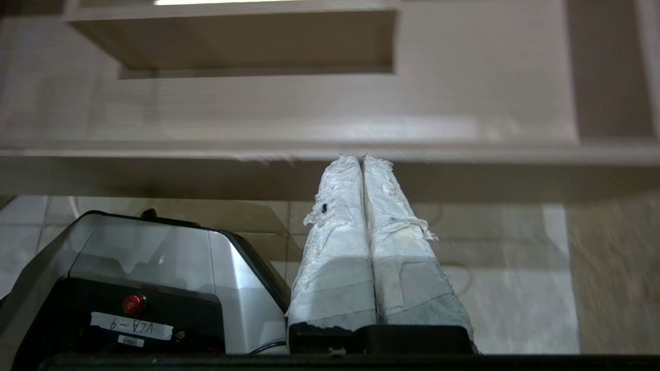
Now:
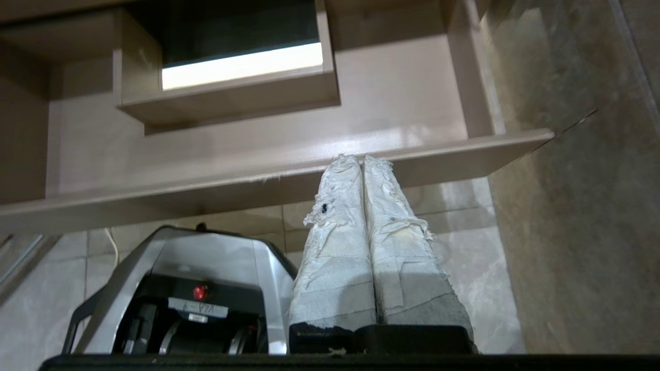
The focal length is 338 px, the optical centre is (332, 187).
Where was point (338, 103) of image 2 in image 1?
[390, 69]
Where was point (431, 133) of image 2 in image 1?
[522, 131]
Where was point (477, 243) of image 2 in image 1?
[540, 291]
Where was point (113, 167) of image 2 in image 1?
[70, 115]
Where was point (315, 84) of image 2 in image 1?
[363, 32]
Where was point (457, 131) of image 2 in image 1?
[563, 134]
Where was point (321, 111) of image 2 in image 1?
[365, 77]
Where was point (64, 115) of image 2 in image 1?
[19, 36]
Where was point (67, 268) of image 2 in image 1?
[17, 235]
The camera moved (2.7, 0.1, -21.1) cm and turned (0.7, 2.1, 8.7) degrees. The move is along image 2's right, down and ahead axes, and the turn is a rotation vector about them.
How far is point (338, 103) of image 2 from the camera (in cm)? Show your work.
Same point in image 1: (390, 69)
Lens distortion: small
Without the rotation = (390, 69) rotated by (-0.7, -2.1, -8.7) degrees = (359, 68)
Parallax in y = 68 - 103 = -35 px
Pixels from centre = 68 - 187 = -119 px
Depth = (focal length * move down - pixels from centre * move ahead) / parallax = (338 * 0.1 - (-119) * (-21.1)) / (-35) = (33.8 - 2510.9) / (-35) = -2477.1 / (-35) = 70.8 cm
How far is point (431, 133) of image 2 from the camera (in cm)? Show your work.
Same point in image 1: (522, 131)
Lens distortion: small
Without the rotation = (522, 131) rotated by (-0.7, -2.1, -8.7) degrees = (496, 110)
Parallax in x = 496 - 431 = 65 px
Pixels from centre = 496 - 332 = 164 px
Depth = (focal length * move right - pixels from centre * move ahead) / parallax = (338 * 2.7 - 164 * (-21.1)) / 65 = (912.6 - (-3460.4)) / 65 = 4373 / 65 = 67.3 cm
